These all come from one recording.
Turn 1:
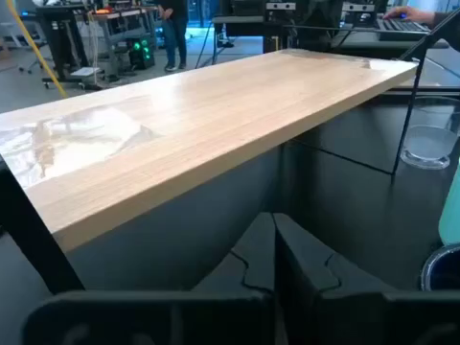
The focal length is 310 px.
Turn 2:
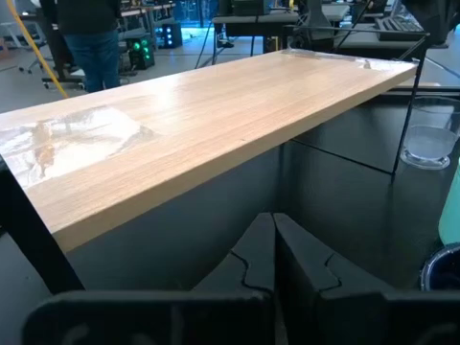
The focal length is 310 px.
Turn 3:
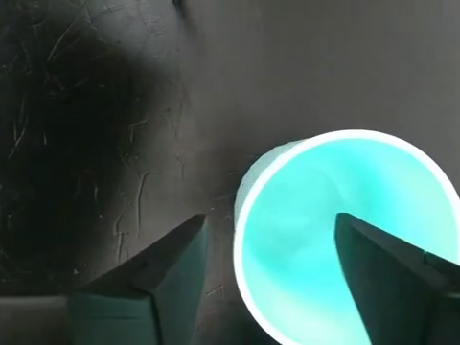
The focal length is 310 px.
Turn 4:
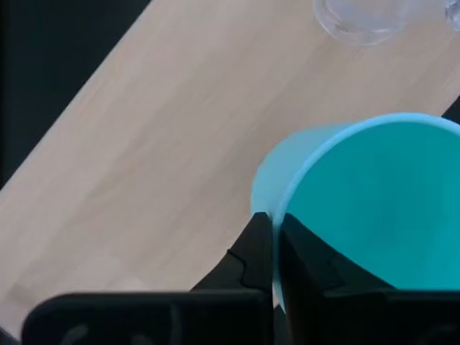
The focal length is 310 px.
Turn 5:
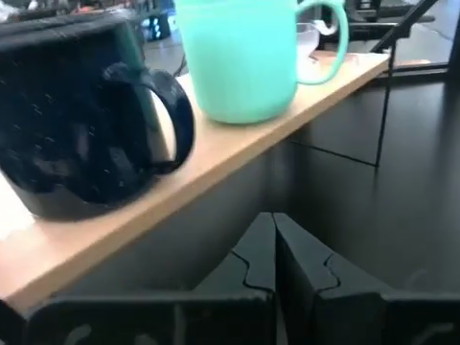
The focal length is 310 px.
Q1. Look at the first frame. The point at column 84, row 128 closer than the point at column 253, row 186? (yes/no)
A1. Yes

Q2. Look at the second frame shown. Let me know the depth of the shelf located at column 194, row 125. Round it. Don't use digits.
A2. Twenty-two centimetres

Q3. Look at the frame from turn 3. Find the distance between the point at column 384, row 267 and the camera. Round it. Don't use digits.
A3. Seven centimetres

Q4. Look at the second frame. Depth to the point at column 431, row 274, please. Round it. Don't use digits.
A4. Eighteen centimetres

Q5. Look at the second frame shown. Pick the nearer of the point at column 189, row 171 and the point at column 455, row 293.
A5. The point at column 455, row 293

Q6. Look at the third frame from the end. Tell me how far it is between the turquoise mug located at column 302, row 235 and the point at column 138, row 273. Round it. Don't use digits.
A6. Fifteen centimetres

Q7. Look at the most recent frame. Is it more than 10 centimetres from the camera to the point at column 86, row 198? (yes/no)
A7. Yes

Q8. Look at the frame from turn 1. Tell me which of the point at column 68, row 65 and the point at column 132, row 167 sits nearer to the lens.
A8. The point at column 132, row 167

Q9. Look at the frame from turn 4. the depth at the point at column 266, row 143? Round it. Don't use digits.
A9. Twenty-one centimetres

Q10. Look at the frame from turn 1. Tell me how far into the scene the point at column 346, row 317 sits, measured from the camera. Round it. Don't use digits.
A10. Five centimetres

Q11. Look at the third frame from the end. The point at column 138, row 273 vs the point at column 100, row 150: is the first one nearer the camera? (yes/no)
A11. Yes

